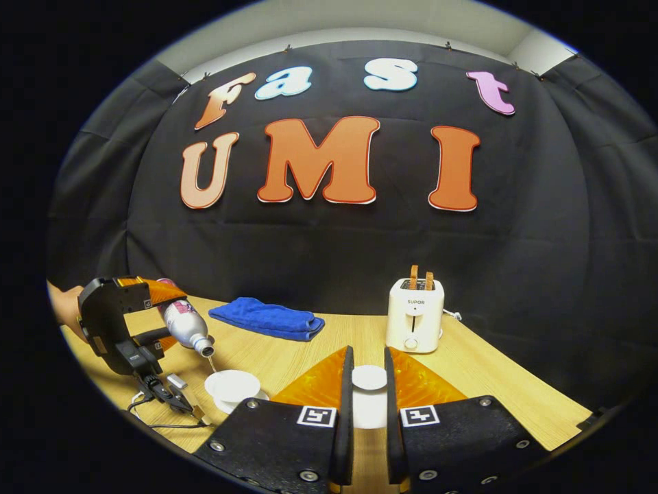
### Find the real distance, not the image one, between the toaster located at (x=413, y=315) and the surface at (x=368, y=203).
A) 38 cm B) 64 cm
A)

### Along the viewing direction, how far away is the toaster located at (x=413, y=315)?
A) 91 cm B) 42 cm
B)

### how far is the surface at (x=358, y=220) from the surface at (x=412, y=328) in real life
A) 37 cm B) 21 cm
A)

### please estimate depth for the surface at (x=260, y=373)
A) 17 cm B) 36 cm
B)

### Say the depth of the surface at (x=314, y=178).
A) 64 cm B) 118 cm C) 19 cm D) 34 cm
A)

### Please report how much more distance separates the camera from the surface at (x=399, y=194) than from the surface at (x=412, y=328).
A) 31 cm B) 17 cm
B)

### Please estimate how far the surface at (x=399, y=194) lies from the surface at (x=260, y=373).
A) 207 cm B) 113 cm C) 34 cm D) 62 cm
D)

